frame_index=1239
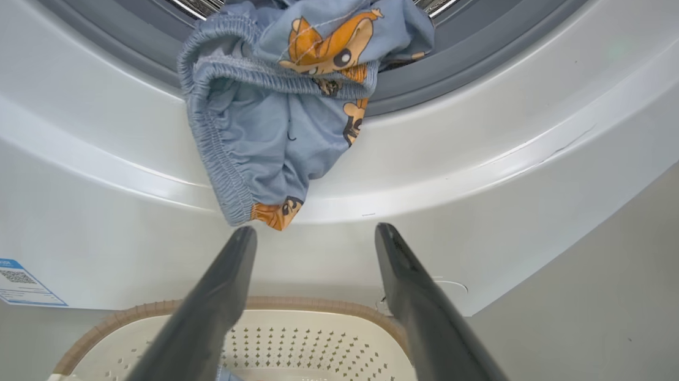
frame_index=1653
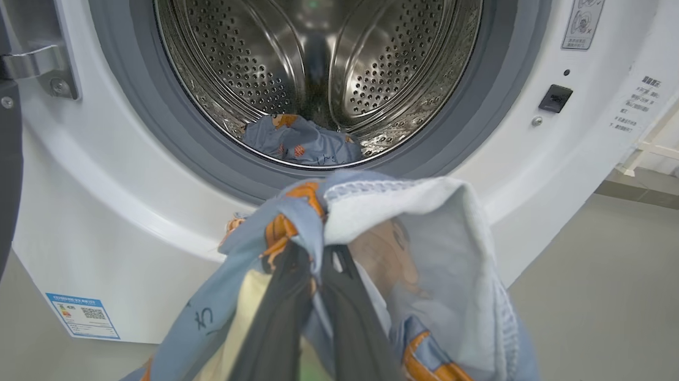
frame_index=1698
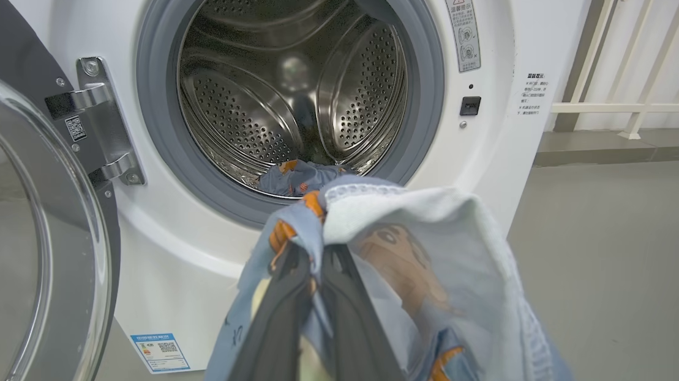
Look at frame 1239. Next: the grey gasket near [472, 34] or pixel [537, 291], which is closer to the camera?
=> Pretty sure it's the grey gasket near [472, 34].
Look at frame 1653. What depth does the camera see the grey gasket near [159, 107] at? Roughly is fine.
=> The grey gasket near [159, 107] sits about 0.23 m away.
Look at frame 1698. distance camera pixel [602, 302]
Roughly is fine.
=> Close to 0.66 m.
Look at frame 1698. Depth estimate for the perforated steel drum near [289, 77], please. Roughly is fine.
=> Looks like 0.58 m.
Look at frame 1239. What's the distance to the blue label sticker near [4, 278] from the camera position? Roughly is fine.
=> Approximately 0.26 m.
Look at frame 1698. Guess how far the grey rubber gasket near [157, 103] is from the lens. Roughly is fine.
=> Its depth is about 0.29 m.
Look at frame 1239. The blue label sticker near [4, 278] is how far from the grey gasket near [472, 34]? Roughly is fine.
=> It's about 0.44 m.
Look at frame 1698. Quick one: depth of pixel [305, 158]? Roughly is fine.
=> I'd say 0.65 m.
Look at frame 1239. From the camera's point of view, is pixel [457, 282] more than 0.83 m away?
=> No
